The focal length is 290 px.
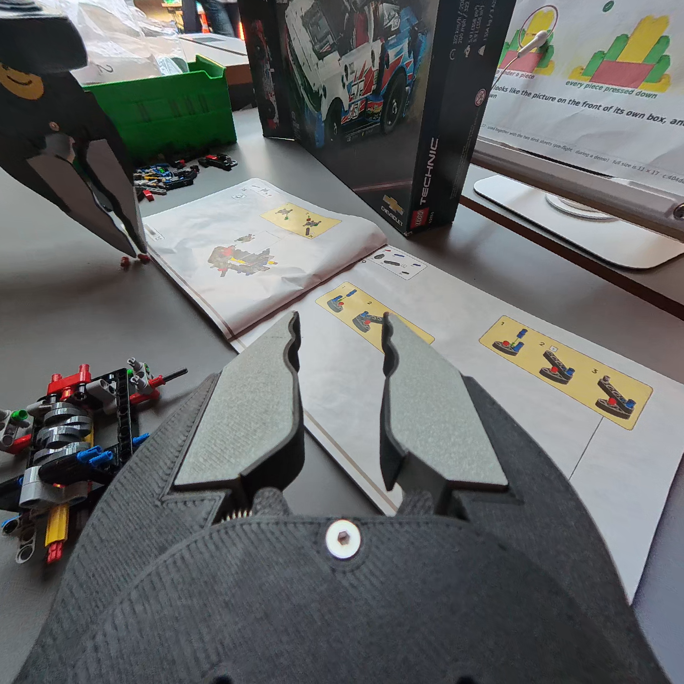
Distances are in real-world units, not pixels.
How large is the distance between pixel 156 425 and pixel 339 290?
0.173 metres

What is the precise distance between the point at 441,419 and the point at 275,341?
0.213 feet

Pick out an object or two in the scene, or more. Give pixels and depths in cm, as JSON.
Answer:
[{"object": "green bin", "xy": [166, 107], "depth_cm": 46.0}, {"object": "partly built black-framed Lego assembly", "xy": [74, 425], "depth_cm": 16.7}, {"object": "booklet", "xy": [259, 252], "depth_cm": 29.8}, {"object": "Lego box", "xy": [370, 111], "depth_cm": 30.6}]

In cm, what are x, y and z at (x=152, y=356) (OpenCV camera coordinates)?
(-15.0, 1.1, 22.7)

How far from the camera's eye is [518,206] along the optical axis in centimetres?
35.0

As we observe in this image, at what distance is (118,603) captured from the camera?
0.043 metres

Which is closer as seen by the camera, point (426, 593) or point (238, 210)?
point (426, 593)

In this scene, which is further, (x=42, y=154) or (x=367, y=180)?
(x=367, y=180)

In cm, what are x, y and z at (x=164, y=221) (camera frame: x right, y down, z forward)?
(-22.2, -15.0, 35.7)

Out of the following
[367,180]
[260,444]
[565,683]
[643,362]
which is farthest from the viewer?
[367,180]

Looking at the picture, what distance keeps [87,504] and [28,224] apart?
0.416 m

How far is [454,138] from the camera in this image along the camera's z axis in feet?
0.857

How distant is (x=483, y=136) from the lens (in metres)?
0.292

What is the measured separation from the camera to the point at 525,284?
266 millimetres

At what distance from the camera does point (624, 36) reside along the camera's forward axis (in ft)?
0.726

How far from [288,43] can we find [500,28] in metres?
0.349

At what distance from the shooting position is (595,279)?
10.52 inches

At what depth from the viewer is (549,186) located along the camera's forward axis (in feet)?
0.850
